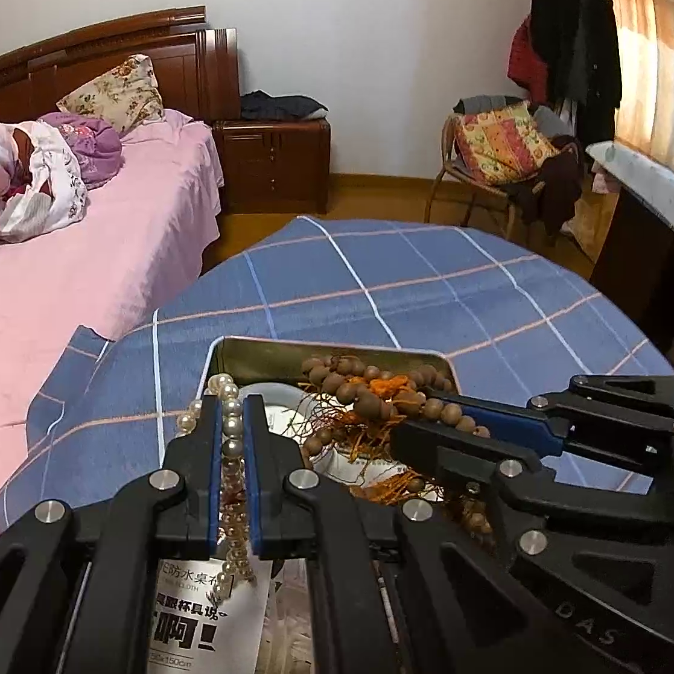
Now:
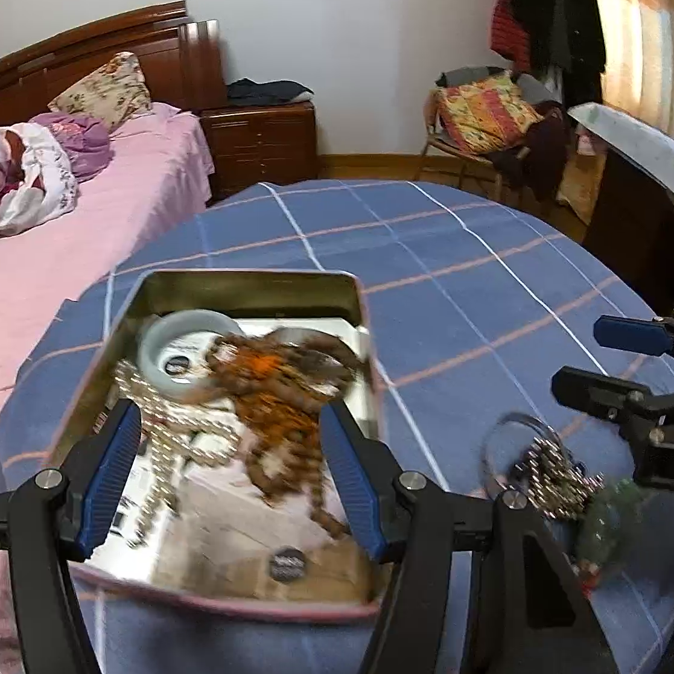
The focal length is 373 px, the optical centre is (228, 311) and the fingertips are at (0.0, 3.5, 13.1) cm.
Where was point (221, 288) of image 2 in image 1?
[297, 356]
